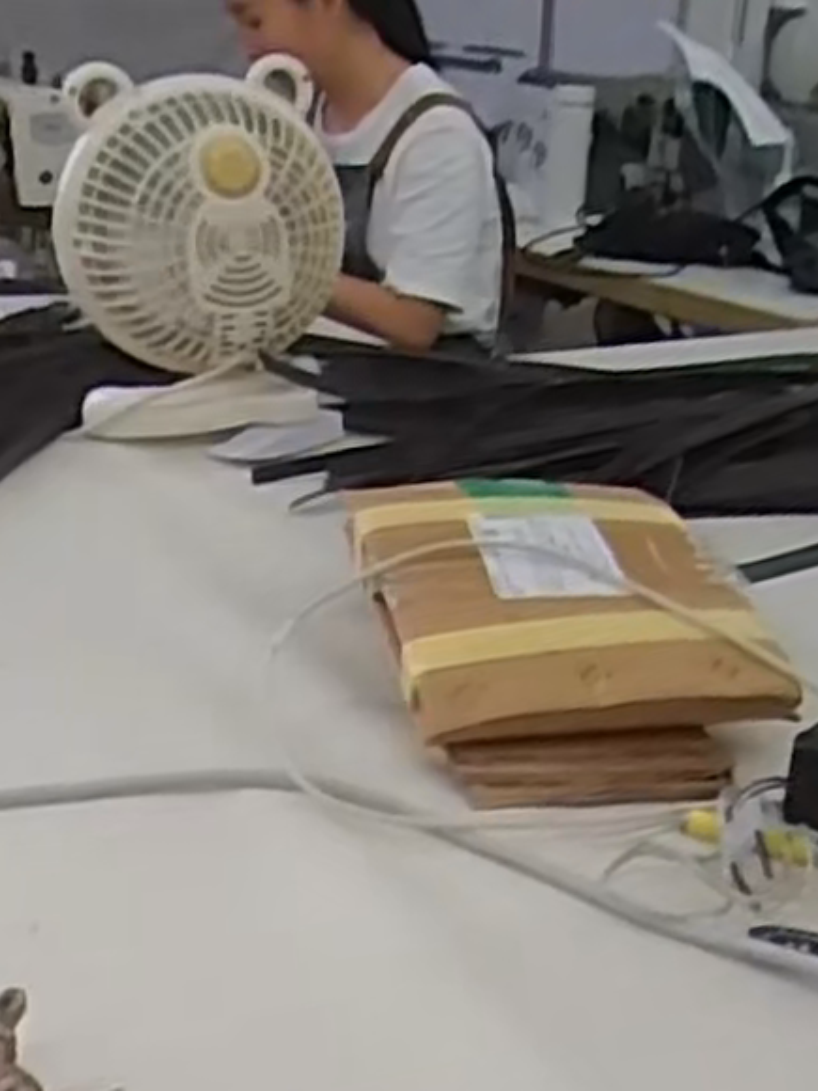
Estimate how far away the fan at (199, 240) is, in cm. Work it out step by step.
Edges: (192, 73), (192, 386)
True size ≈ 23.8 cm
Apparent size = 386 - 73 = 313 px
Focal length ≈ 1400 px
Distance = focal length × true size / apparent size = 1400 × 23.8 / 313 = 106.5 cm
